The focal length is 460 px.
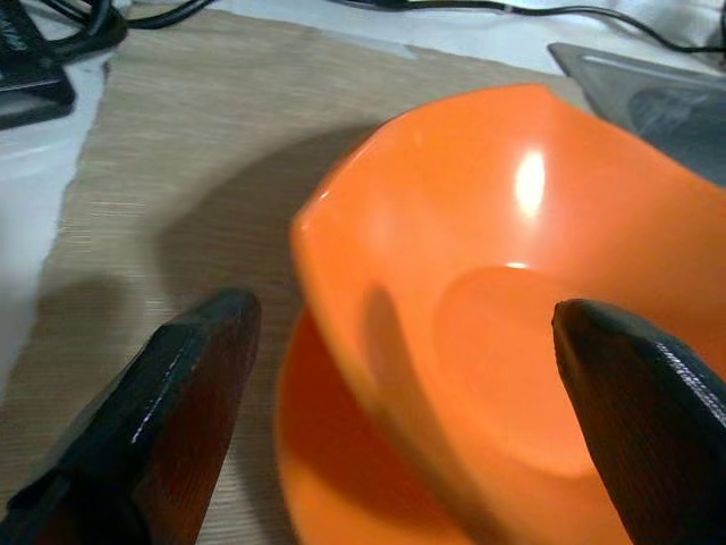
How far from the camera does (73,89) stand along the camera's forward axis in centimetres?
21.6

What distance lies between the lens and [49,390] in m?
0.141

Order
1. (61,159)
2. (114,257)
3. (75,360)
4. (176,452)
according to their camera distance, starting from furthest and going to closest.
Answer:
1. (61,159)
2. (114,257)
3. (75,360)
4. (176,452)

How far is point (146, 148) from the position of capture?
21.5 centimetres

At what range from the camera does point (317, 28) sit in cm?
32.4

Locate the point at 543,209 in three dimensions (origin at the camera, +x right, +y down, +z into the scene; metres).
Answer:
(0.080, -0.030, 0.208)

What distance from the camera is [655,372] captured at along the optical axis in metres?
0.069

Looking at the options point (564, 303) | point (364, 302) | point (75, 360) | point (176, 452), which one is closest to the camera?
point (176, 452)

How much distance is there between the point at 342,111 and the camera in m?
0.268

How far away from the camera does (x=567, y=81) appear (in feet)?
1.242

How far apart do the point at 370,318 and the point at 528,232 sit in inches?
4.58

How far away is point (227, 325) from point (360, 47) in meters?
0.296

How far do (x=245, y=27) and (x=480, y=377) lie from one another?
26.7 centimetres

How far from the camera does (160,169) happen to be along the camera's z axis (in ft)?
0.684

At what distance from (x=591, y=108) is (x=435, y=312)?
276 millimetres

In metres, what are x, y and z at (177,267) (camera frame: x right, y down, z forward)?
(-0.074, -0.003, 0.178)

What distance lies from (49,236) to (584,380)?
188 mm

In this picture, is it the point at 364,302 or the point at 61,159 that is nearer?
the point at 364,302

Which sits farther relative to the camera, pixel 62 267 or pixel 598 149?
pixel 598 149

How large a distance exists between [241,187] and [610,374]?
17.6cm

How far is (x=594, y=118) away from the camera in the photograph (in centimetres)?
20.2

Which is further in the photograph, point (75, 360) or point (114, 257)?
point (114, 257)

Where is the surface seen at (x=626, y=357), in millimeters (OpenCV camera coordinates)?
(42, 14, 75)
